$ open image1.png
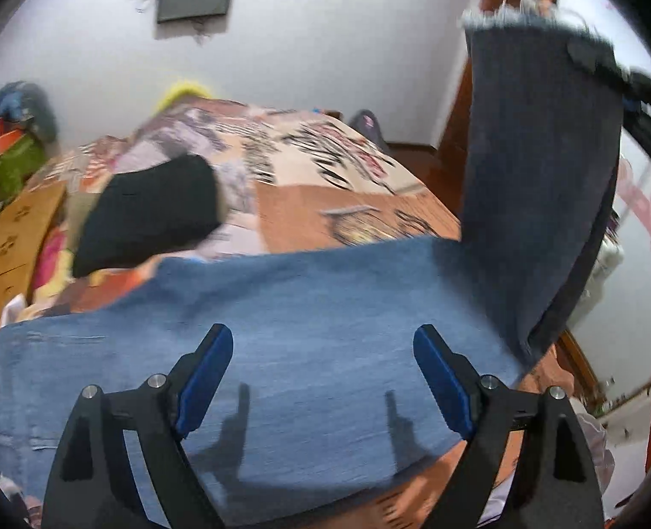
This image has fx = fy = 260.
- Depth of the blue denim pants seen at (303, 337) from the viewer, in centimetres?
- 19.0 cm
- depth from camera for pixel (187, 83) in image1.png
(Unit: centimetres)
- 106.7 cm
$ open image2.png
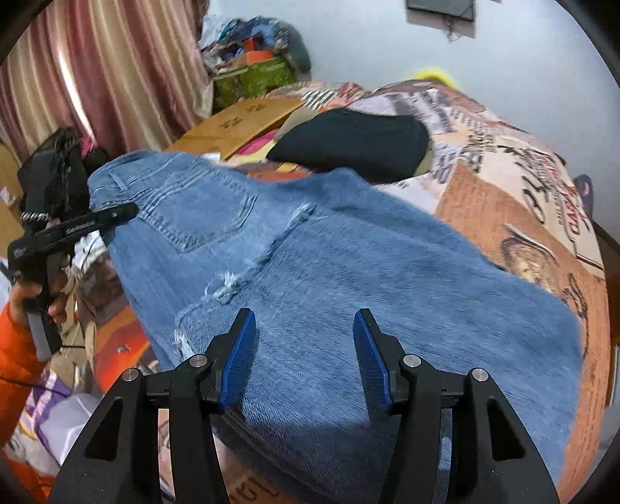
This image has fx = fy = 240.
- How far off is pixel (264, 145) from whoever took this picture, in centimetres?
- 47.5 cm
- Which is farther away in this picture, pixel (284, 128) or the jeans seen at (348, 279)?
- pixel (284, 128)
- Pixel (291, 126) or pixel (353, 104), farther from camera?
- pixel (353, 104)
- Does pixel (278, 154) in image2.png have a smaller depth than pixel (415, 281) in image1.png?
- no
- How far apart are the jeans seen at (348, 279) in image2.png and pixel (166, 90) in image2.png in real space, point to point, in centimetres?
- 177.6 cm
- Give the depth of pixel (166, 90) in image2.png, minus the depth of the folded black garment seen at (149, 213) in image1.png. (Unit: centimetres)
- 81.0 cm
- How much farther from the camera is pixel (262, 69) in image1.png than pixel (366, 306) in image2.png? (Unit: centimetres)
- 108.6 cm
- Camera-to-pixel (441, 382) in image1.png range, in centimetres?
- 8.0 cm
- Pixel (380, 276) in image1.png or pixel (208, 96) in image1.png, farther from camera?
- pixel (208, 96) in image1.png
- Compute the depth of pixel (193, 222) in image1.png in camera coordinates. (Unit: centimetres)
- 31.4 cm
